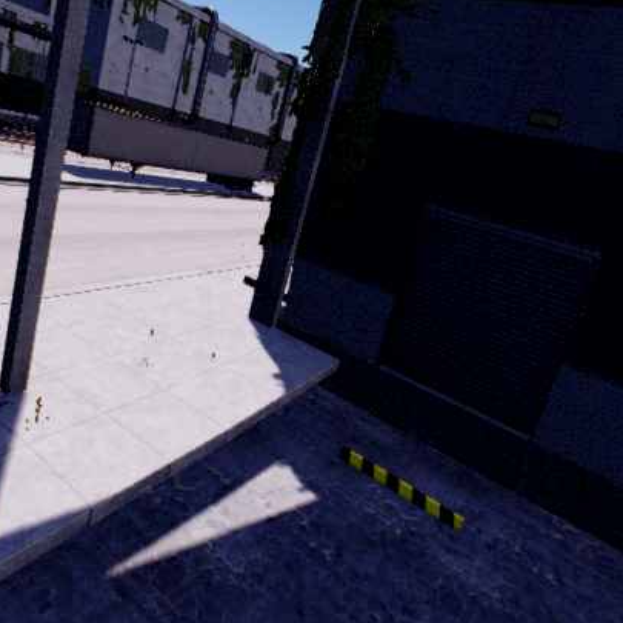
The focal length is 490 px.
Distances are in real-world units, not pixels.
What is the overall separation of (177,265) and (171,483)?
8.95 meters

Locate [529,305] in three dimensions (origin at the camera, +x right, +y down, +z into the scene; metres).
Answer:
(3.81, -0.17, 8.96)

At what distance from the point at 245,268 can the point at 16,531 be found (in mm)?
11441

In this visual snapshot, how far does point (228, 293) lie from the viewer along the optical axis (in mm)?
12891

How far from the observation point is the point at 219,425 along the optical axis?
7277mm

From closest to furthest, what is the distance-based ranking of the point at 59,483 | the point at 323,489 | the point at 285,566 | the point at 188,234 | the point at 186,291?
the point at 59,483
the point at 285,566
the point at 323,489
the point at 186,291
the point at 188,234

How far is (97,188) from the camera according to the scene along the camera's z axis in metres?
23.0

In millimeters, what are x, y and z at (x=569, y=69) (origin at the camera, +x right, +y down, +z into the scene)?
(4209, -3967, 7841)

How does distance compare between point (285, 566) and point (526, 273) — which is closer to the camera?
point (285, 566)

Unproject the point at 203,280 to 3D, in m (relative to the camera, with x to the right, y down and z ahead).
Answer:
(-2.97, -0.89, 13.29)

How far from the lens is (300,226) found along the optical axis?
1072 cm

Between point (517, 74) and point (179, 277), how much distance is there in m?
9.08

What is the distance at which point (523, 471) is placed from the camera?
9.29 metres

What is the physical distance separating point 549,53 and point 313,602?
872 centimetres

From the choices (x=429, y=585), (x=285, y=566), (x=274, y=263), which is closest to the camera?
(x=285, y=566)

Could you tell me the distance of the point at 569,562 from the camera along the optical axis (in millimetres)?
8586

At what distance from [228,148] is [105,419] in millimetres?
29678

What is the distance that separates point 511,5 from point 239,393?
8.06 meters

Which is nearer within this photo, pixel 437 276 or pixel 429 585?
pixel 429 585

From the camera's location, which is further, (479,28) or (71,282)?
(71,282)

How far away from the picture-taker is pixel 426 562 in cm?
740

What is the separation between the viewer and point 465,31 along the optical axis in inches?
334

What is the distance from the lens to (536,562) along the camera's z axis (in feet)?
27.1
